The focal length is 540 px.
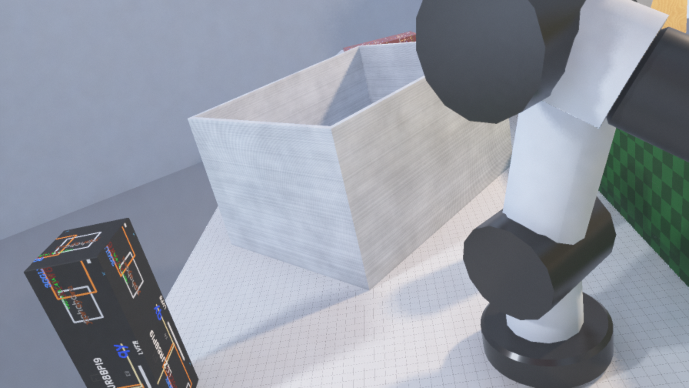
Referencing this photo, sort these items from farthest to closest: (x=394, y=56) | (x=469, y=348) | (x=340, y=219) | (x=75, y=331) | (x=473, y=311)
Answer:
1. (x=394, y=56)
2. (x=340, y=219)
3. (x=473, y=311)
4. (x=469, y=348)
5. (x=75, y=331)

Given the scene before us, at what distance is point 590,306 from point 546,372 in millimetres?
91

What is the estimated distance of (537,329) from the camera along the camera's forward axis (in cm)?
49.0

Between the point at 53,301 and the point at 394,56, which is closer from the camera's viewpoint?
the point at 53,301

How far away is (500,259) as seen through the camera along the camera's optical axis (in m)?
0.46

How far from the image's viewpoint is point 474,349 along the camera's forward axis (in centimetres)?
55.5

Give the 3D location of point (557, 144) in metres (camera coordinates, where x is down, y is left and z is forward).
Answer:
(-0.036, -0.154, 0.390)

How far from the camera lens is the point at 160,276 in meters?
2.68

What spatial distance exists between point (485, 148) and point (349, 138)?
0.32 m

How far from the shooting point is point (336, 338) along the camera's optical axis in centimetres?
61.8

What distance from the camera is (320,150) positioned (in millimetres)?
628

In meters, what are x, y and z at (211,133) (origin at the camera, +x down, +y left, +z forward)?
(-0.087, 0.190, 0.773)

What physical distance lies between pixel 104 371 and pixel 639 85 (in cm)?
49.3

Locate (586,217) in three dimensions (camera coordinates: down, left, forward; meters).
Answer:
(0.019, -0.195, 0.435)

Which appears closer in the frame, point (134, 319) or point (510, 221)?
point (510, 221)

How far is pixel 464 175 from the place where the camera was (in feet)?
2.69

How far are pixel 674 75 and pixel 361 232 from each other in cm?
42.3

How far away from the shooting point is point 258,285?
75.6 cm

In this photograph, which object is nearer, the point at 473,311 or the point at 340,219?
the point at 473,311

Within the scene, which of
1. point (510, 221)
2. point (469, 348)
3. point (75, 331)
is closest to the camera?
point (510, 221)

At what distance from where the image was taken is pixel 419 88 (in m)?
0.71

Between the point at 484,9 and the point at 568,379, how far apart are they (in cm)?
34.2

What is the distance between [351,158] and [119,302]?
0.29 meters
